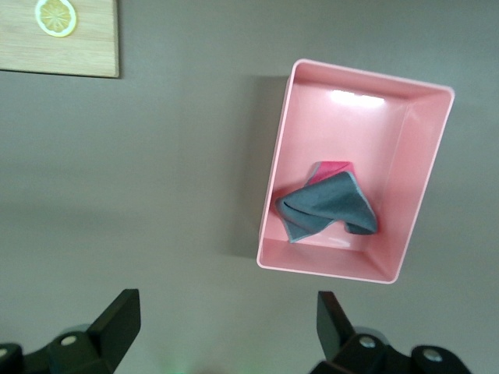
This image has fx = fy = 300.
The horizontal offset in the image from the tool tip to the cloth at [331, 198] is 0.159 metres to the right.
Along the gripper's pointing direction, the cloth lies ahead of the fingertips by 0.379 metres.
